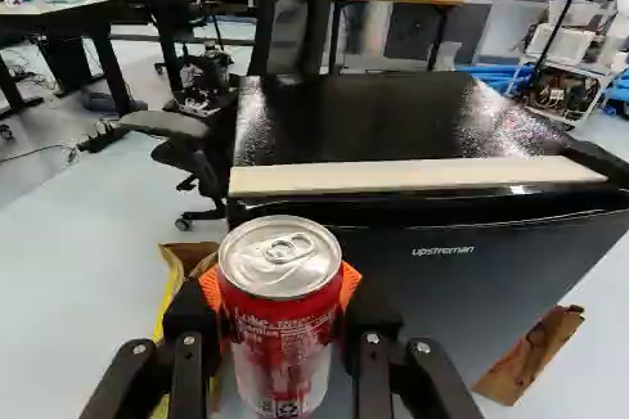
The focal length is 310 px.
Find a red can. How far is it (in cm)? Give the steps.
Pixel: (279, 261)
Edge pixels: (230, 318), (335, 318)
Span in pixels = 335 − 230 = 105 px
Real span ≈ 4.6 cm
Distance = focal length × real span ÷ span in pixels = 310 × 4.6 ÷ 105 = 13.6 cm
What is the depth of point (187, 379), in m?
0.110
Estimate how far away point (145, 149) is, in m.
2.007
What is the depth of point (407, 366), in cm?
12.0
